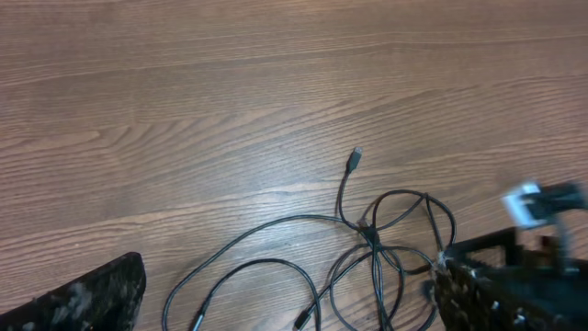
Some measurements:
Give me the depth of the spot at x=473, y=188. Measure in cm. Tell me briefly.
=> About 49.2 centimetres.
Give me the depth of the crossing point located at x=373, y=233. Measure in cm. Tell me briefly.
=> About 43.6 centimetres.
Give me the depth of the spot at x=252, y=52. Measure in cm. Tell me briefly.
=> About 48.1 centimetres.
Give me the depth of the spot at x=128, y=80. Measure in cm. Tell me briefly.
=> About 43.0 centimetres.
